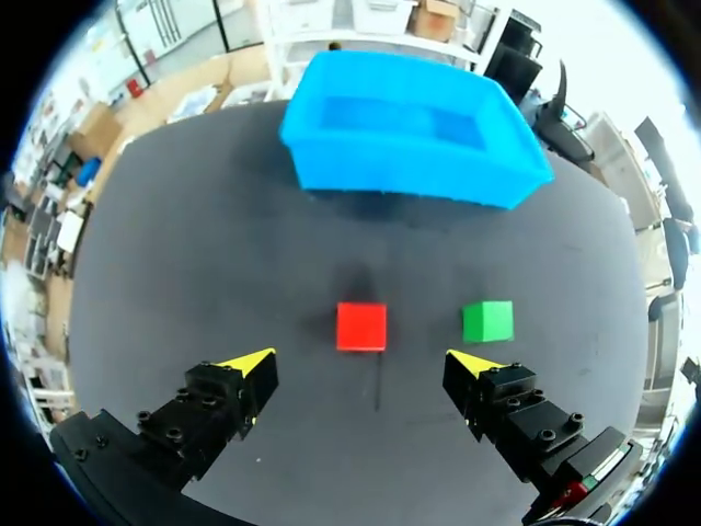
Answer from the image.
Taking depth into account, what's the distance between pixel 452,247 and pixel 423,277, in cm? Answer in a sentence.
The distance of pixel 452,247 from pixel 423,277 is about 4.1 centimetres.
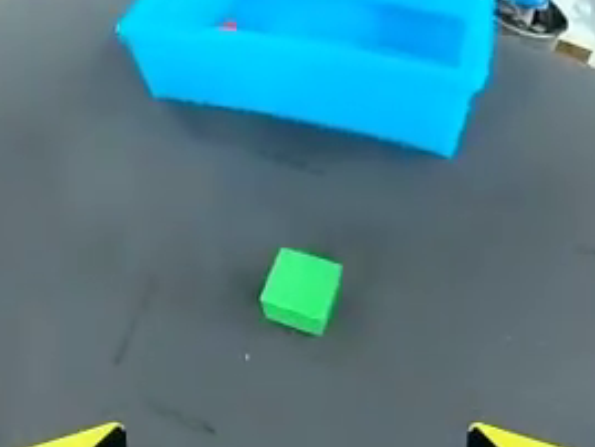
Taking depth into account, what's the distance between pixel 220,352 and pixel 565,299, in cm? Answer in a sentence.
The distance of pixel 220,352 from pixel 565,299 is about 19.0 centimetres.
